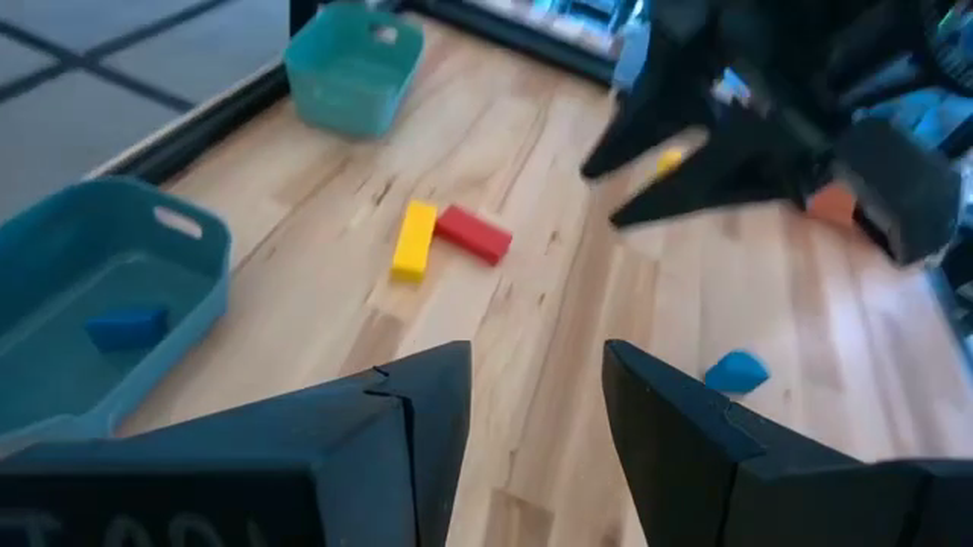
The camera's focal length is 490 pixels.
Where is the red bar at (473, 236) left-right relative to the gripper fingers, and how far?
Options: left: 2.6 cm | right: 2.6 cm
left: 2.6 cm
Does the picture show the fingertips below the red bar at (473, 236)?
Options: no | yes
yes
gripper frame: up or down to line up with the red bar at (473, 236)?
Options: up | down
down
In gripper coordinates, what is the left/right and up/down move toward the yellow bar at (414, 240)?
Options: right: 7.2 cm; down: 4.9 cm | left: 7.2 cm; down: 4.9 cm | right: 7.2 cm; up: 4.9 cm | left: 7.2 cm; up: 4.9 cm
left: 7.2 cm; down: 4.9 cm
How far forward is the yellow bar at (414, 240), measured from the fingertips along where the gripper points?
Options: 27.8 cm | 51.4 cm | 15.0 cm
27.8 cm
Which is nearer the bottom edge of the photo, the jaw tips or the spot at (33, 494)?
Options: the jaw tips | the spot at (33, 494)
the spot at (33, 494)
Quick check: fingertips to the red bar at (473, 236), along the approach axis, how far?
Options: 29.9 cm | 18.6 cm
29.9 cm
